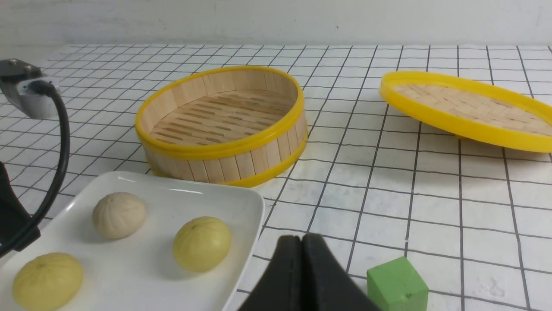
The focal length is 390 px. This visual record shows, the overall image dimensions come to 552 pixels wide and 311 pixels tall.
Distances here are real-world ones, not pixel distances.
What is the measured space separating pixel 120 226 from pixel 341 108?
363 millimetres

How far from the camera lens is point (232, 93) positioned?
618mm

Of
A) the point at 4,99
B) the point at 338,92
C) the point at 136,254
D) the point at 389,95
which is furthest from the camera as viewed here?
the point at 4,99

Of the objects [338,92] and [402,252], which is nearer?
[402,252]

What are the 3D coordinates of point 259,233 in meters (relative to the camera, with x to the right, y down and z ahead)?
(-0.025, 0.071, 0.391)

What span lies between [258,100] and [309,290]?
527 millimetres

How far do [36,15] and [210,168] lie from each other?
36.81 inches

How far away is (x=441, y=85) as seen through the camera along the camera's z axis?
0.60 metres

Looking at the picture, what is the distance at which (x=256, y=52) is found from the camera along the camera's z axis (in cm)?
86.5

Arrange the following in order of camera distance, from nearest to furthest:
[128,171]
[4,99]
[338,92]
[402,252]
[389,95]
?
[402,252], [389,95], [128,171], [338,92], [4,99]

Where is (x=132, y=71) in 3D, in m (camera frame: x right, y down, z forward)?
(-0.335, -0.200, 0.868)

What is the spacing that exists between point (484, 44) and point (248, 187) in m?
0.56

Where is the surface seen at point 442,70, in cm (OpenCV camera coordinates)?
(27.1, -15.9, 67.5)

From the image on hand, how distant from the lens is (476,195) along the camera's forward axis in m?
0.42

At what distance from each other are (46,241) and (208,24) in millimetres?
638

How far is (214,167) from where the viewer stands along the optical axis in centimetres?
45.4

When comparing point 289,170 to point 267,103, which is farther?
point 267,103

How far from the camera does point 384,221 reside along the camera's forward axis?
41.1 cm

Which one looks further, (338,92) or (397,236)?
(338,92)

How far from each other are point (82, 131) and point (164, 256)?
380mm

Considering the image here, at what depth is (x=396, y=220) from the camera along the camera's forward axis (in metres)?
0.41

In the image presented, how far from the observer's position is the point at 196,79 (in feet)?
1.96

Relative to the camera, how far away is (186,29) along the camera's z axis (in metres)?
0.94
